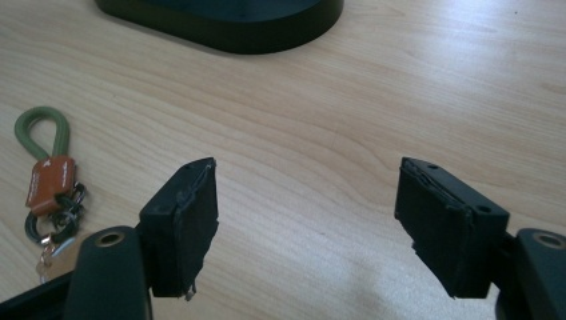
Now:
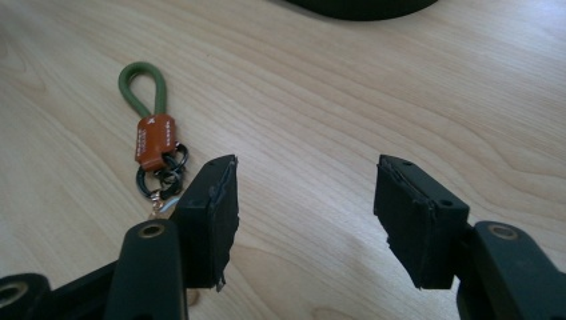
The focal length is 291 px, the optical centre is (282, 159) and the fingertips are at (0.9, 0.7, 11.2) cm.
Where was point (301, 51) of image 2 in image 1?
[204, 84]
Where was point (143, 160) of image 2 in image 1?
[34, 204]
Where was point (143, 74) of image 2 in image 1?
[45, 118]
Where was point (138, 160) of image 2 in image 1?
[28, 205]
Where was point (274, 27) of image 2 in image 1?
[180, 65]
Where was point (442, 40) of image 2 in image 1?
[327, 65]
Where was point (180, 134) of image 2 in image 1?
[81, 173]
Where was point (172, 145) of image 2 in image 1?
[69, 185]
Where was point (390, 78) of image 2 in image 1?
[284, 101]
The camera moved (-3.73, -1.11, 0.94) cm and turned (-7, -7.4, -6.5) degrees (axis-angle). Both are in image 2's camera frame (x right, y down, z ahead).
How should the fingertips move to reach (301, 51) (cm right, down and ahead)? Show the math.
In image 1: (204, 84)
Lens distortion: small
Corrected for the turn = (204, 84) rotated by (7, 7.4, 6.5) degrees = (252, 41)
Parallax in x = 252 − 301 = -49 px
Pixels from centre = 252 − 282 = -30 px
Depth = (focal length × move right − pixels from centre × move ahead) / parallax = (291 × (-3.73) − (-30) × 0.94) / (-49) = (-1085.43 − (-28.2)) / (-49) = -1057.23 / (-49) = 21.6 cm
Right of the camera = (x − centre x) × depth / focal length = (301 − 282) × 21.6 / 291 = 1.4 cm
Down from the camera = (y − centre y) × depth / focal length = (51 − 159) × 21.6 / 291 = -8.0 cm
Offset = (right, down, depth) − fingertips = (1.4, -8.0, 21.6) − (0.9, 0.7, 11.2) = (0.5, -8.7, 10.4) cm
Would closing now pinch that exact spot? no
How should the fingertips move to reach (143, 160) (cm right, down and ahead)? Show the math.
In image 1: (34, 204)
Lens distortion: small
Corrected for the turn = (34, 204) rotated by (7, 7.4, 6.5) degrees = (93, 142)
Parallax in x = 93 − 143 = -50 px
Pixels from centre = 93 − 282 = -189 px
Depth = (focal length × move right − pixels from centre × move ahead) / parallax = (291 × (-3.73) − (-189) × 0.94) / (-50) = (-1085.43 − (-177.66)) / (-50) = -907.77 / (-50) = 18.2 cm
Right of the camera = (x − centre x) × depth / focal length = (143 − 282) × 18.2 / 291 = -8.7 cm
Down from the camera = (y − centre y) × depth / focal length = (160 − 159) × 18.2 / 291 = 0.1 cm
Offset = (right, down, depth) − fingertips = (-8.7, 0.1, 18.2) − (0.9, 0.7, 11.2) = (-9.6, -0.6, 7.0) cm
Would closing now pinch that exact spot? no
